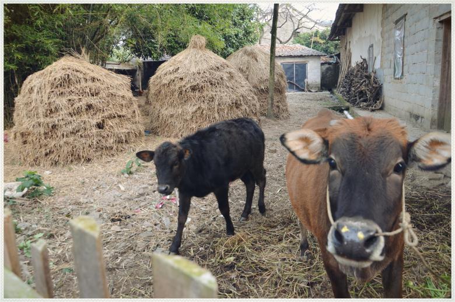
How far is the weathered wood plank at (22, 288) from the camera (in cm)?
121.1
